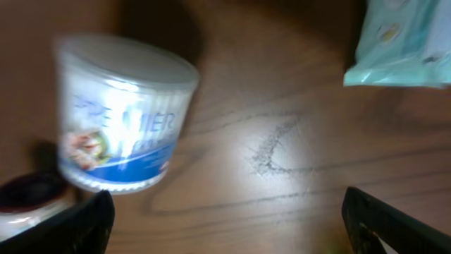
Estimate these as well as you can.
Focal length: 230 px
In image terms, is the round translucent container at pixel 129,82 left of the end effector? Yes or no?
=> yes
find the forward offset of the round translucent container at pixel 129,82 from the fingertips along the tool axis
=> about 4.8 centimetres
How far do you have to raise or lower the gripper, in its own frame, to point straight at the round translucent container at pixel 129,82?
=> 4.2 centimetres up
